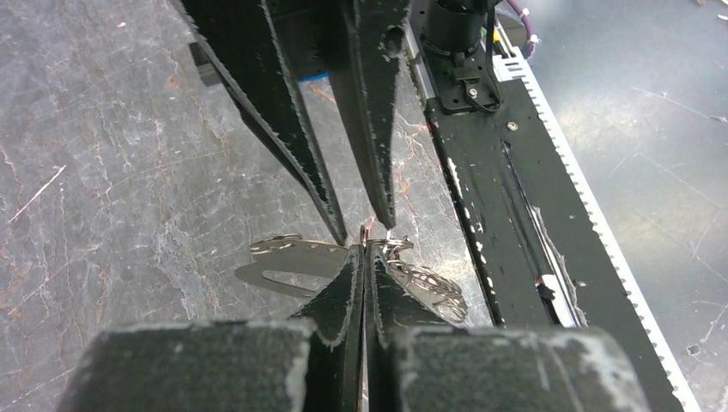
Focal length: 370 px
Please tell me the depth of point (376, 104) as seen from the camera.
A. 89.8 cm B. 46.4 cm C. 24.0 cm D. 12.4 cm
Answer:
D
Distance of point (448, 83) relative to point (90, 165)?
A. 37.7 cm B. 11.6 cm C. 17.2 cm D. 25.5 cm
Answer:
A
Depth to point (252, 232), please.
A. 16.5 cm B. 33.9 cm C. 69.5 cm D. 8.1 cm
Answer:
B
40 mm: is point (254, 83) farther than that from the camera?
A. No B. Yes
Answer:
B
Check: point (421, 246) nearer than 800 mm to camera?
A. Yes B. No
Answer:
A
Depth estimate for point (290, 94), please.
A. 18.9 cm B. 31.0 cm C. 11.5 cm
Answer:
C
